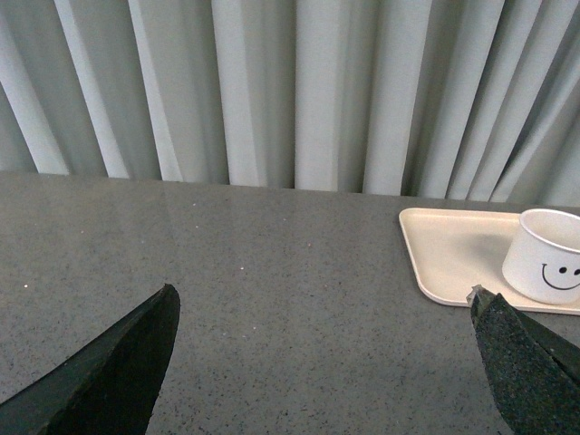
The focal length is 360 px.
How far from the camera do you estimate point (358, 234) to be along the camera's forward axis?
561 mm

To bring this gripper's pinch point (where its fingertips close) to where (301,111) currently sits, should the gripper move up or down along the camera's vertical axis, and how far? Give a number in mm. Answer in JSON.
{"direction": "up", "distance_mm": 209}

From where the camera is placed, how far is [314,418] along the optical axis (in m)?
0.311

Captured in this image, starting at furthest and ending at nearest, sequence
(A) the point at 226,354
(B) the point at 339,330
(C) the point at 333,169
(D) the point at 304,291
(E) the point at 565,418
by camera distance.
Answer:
(C) the point at 333,169, (D) the point at 304,291, (B) the point at 339,330, (A) the point at 226,354, (E) the point at 565,418

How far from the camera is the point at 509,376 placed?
83 millimetres

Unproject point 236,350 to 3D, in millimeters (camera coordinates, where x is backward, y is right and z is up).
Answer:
(-371, -55, -131)

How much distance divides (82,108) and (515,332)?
0.770 m

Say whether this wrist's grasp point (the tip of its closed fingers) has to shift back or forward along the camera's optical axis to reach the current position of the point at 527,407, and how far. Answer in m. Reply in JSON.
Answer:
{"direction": "back", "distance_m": 0.023}

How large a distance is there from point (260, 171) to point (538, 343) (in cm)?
62.9

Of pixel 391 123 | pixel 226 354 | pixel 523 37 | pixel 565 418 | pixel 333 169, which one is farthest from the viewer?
pixel 333 169

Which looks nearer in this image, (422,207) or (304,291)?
(304,291)

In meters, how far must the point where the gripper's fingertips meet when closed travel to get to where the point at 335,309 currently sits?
0.333

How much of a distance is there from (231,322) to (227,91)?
38.1cm

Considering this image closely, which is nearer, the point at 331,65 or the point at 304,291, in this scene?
the point at 304,291

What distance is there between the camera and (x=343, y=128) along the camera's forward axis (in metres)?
0.629

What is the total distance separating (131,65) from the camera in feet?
2.003

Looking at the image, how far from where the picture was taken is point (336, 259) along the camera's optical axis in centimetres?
50.3

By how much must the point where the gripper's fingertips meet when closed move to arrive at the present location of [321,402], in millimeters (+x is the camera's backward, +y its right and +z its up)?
(-222, 20, -140)

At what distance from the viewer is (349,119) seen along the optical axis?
624 millimetres

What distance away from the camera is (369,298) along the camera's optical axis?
1.434 ft

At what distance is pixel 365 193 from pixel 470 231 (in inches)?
7.91

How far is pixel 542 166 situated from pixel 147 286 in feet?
2.203

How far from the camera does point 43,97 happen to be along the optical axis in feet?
2.153

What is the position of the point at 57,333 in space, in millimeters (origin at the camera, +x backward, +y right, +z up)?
(-389, -252, -121)

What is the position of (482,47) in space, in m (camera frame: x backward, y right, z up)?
(-0.503, 0.272, 0.246)

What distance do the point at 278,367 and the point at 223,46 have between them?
1.531ft

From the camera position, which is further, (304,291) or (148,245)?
(148,245)
